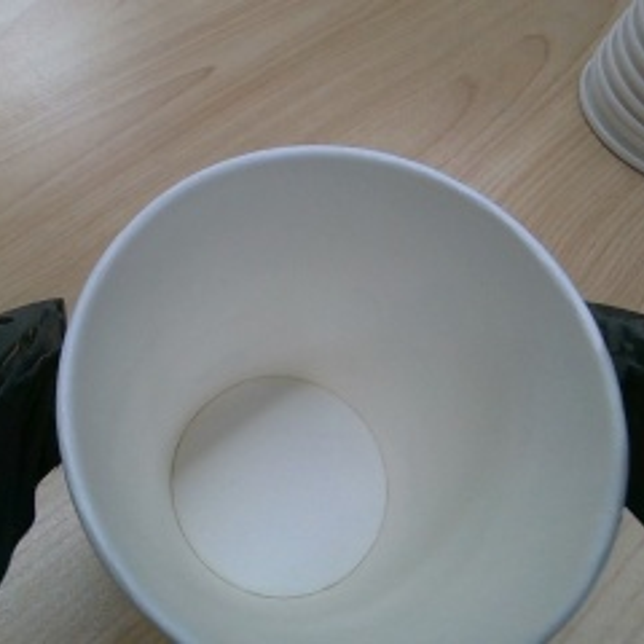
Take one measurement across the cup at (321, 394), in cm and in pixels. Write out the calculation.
True span ≈ 6.2 cm
Endpoints: (60, 394), (618, 394)
Span in the image = 618 − 60 = 558 px
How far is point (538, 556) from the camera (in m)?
0.065
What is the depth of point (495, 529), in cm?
7.6
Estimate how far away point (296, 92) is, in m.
0.203
